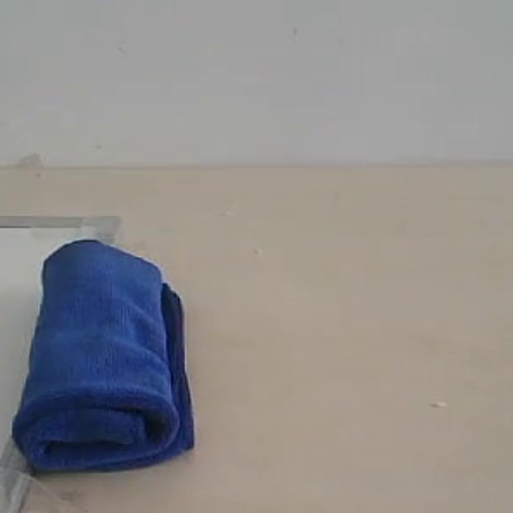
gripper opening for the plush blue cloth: 7.7 centimetres
